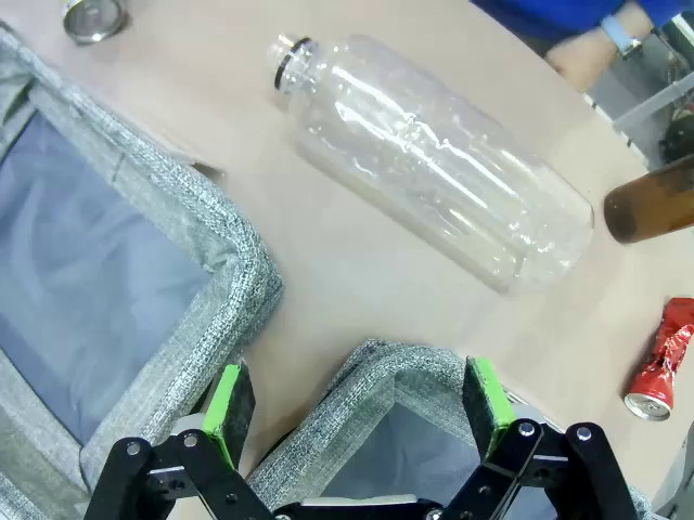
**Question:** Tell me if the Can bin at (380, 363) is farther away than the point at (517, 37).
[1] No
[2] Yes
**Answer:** 1

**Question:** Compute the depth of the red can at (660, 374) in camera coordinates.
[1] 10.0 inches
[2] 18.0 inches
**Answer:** 1

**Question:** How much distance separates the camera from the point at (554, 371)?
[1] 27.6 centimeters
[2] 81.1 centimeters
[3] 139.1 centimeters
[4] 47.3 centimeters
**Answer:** 1

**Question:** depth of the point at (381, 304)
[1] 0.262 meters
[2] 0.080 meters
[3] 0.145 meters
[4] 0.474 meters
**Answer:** 1

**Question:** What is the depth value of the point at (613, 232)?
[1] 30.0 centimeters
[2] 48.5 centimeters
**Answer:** 1

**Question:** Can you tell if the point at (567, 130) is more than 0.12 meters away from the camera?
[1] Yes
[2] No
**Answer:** 1

